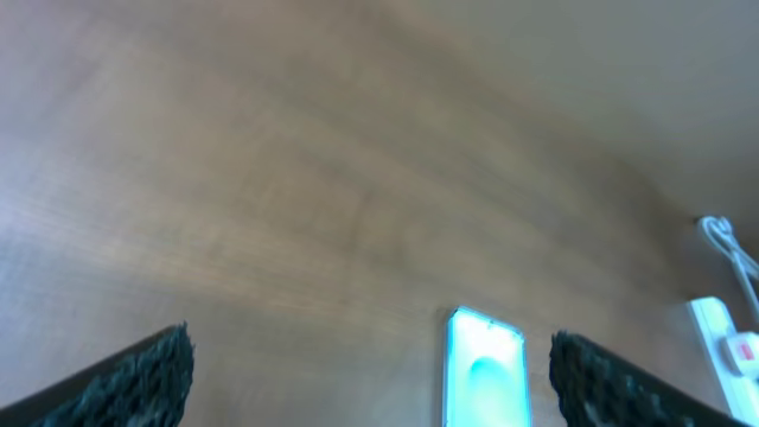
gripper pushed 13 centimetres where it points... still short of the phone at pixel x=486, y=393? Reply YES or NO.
NO
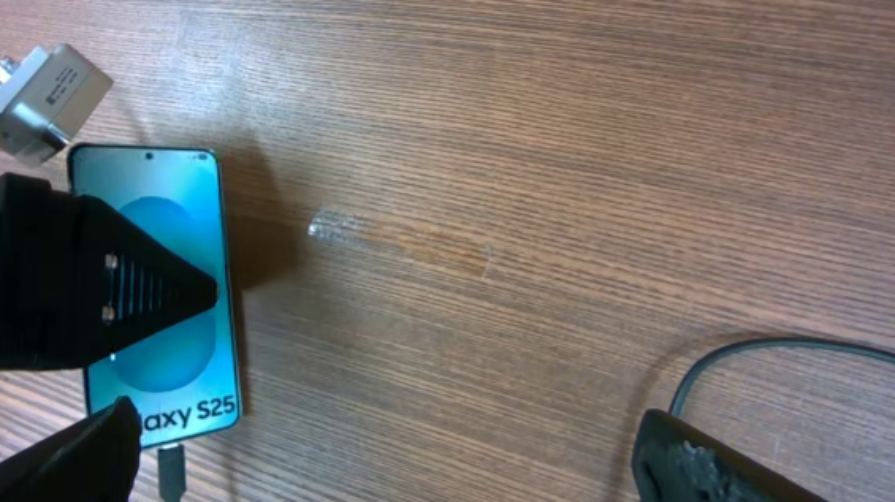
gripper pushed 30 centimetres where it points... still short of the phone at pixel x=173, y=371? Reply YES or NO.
NO
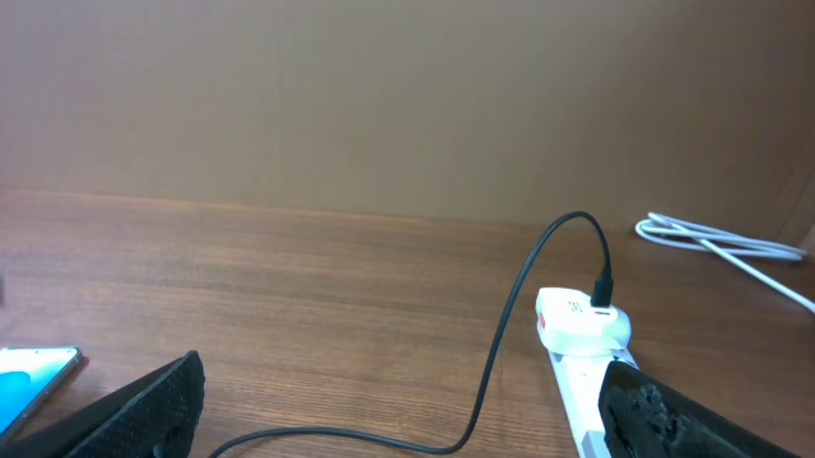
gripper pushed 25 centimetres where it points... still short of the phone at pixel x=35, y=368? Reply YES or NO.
NO
